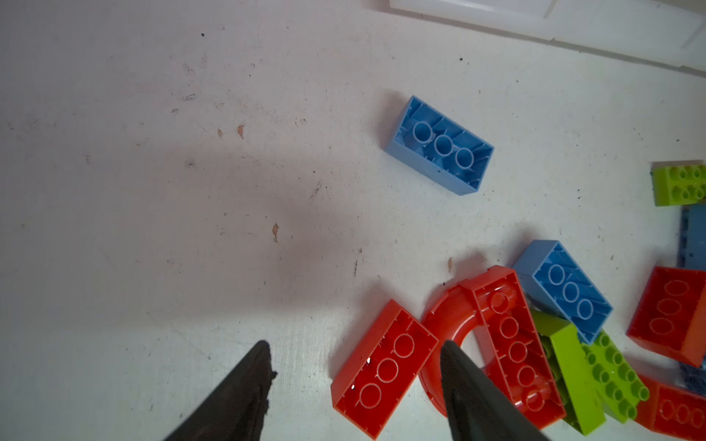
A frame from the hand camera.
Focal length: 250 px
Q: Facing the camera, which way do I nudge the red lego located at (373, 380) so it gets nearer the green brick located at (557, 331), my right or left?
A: left
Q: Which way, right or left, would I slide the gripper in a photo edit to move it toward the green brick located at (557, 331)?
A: right
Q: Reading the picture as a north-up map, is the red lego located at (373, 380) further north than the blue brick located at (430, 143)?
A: no
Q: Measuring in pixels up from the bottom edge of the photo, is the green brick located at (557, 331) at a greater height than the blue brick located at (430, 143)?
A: no
